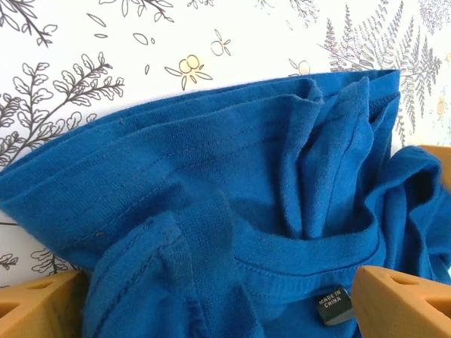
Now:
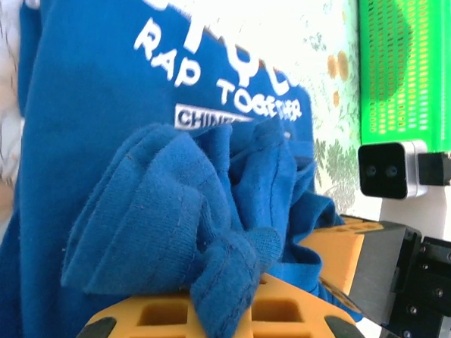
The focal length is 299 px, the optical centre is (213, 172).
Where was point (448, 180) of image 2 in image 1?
out of view
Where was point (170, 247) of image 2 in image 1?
moved
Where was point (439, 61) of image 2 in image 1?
out of view
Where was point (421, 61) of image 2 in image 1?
out of view
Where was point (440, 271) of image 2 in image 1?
out of view
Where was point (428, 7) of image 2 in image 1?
out of view
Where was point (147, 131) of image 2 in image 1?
moved
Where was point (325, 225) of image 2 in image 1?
moved
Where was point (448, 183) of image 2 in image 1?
out of view
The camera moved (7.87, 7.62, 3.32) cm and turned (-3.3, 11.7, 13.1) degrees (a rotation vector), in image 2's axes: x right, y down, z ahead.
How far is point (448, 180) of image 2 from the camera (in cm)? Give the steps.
Match in image 1: out of view, so can't triangulate
Depth by eye ≈ 19.8 cm
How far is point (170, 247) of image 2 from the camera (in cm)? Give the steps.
Match in image 1: it moved, so can't triangulate
Depth by eye ≈ 7.2 cm
